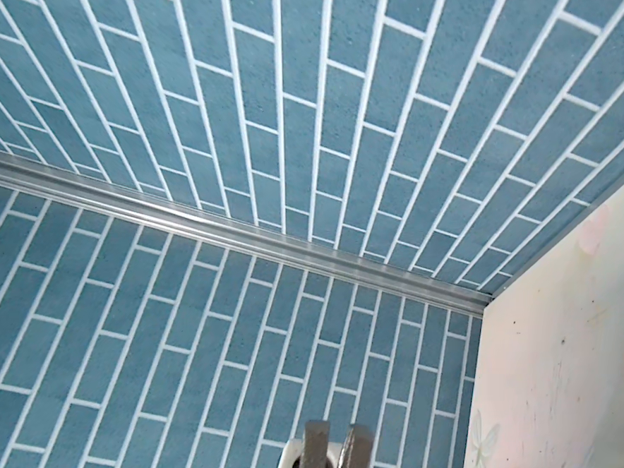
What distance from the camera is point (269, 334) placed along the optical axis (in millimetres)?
768

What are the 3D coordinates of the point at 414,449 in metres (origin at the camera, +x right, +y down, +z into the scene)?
(0.157, 0.312, 0.694)

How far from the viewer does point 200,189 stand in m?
0.76

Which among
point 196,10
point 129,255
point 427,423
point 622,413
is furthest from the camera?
point 129,255

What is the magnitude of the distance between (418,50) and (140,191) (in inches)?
20.69

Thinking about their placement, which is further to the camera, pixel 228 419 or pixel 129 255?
pixel 129 255

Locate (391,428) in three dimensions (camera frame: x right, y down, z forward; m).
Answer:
(0.123, 0.282, 0.709)

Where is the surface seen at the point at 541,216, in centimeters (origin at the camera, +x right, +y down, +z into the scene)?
(28.4, -2.4, 55.3)

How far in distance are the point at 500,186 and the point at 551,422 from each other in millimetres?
257

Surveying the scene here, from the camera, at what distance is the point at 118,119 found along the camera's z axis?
670 millimetres

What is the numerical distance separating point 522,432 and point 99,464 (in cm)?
55.9

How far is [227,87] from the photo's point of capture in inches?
21.81

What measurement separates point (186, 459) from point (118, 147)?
39.6 cm

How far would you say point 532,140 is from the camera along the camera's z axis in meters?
0.46

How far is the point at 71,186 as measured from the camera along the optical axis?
2.730 ft

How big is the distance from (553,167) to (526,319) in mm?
180

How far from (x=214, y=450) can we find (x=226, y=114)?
0.42 metres

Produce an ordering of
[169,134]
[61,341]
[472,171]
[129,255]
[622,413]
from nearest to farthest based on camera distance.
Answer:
[622,413], [472,171], [169,134], [61,341], [129,255]

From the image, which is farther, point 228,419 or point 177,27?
point 228,419

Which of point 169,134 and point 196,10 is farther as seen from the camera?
point 169,134

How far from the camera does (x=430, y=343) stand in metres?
0.76

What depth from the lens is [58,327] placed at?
769 millimetres

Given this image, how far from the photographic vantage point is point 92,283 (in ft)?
2.62
